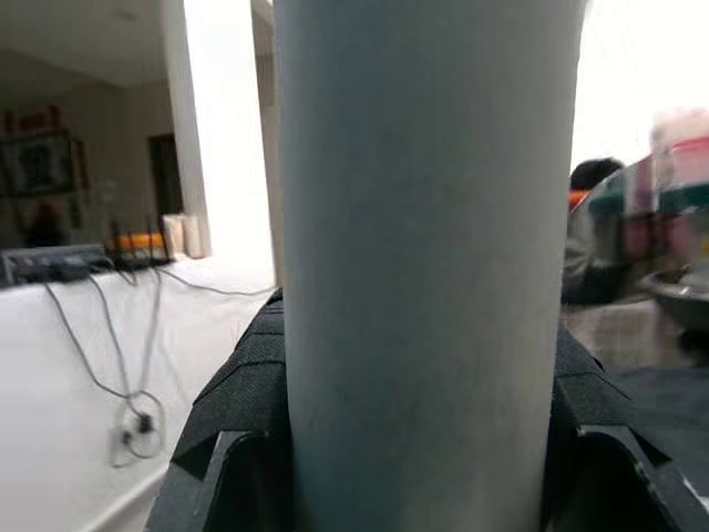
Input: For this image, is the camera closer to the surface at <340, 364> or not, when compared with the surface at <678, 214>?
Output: yes
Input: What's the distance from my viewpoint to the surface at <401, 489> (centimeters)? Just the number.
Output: 5.7
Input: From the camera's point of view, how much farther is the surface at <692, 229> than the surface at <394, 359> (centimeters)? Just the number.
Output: 83.5
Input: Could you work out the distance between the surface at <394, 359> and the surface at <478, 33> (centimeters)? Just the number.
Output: 4.1
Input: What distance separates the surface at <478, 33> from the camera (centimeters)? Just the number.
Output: 5.5
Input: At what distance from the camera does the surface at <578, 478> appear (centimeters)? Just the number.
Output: 6.1
